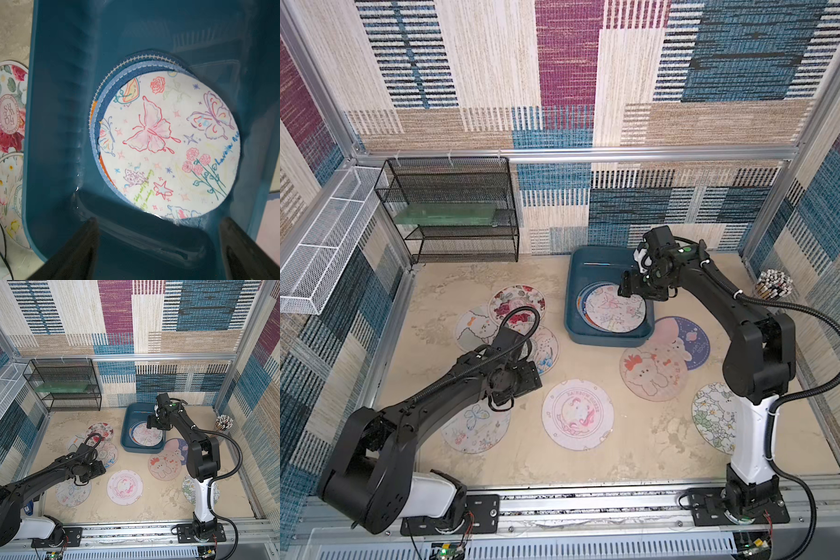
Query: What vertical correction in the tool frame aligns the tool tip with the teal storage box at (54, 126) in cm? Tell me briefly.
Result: 0.8 centimeters up relative to the gripper axis.
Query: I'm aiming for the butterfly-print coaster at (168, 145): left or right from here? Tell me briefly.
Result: Right!
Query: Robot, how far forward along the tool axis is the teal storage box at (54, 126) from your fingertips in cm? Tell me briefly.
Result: Looks like 13.0 centimeters.
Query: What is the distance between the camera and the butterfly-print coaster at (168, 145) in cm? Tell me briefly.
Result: Somewhere near 20.3 centimeters.
